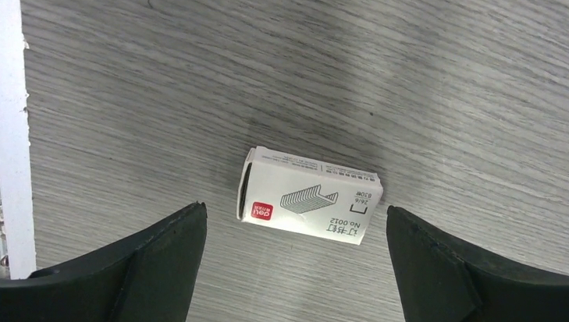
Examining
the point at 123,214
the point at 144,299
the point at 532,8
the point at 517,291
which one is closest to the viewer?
the point at 517,291

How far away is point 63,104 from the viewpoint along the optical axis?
0.145 m

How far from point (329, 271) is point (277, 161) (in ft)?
0.255

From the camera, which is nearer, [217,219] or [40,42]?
[40,42]

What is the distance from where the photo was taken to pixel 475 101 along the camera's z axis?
0.132 metres

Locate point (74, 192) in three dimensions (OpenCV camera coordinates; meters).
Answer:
(-0.101, 0.016, 0.166)

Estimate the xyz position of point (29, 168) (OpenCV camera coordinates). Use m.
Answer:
(-0.119, 0.004, 0.161)

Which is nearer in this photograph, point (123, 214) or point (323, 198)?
point (323, 198)

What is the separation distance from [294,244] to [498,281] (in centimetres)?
11.7

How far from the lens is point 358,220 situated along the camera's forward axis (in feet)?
0.465

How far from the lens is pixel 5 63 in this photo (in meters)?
0.138

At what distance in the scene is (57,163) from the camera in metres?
0.159

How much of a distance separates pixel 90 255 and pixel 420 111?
0.124 m

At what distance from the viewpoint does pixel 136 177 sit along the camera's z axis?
0.159 meters

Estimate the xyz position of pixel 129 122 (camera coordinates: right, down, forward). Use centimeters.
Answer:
(-6.5, -1.6, 14.6)

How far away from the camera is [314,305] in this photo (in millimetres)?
193

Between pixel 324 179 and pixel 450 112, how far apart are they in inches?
2.30

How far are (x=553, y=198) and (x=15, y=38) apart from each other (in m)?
0.237

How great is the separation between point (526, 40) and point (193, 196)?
15.2cm

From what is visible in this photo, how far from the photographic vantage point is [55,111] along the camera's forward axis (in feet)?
0.480

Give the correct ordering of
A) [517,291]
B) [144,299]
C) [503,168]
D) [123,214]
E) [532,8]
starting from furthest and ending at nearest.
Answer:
[123,214] > [503,168] > [532,8] > [144,299] > [517,291]

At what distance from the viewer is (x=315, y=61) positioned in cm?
12.9
